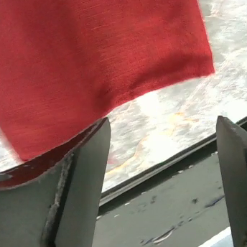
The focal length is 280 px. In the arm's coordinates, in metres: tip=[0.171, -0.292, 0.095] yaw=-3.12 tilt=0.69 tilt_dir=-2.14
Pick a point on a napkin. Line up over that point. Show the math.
Napkin: pixel (69, 24)
Spot straight below the gripper: (119, 84)
Error right in the picture ≈ -0.032 m
Error up in the picture ≈ 0.048 m
Picture right, in the arm's axes = (cos(yaw), sin(yaw)) = (cos(-3.12), sin(-3.12)) = (-1.000, -0.022)
Picture up, in the arm's axes = (-sin(yaw), cos(yaw)) = (0.022, -1.000)
Move = error right × picture right + error up × picture up = -0.032 × (-1.000, -0.022) + 0.048 × (0.022, -1.000) = (0.033, -0.047) m
Target = tip + move = (0.171, -0.292) + (0.033, -0.047) = (0.204, -0.339) m
Distance to move = √(0.033² + (-0.047)²) = 0.057 m
Lined up before the move (within 0.02 m)? 0.057 ≥ 0.02, so no
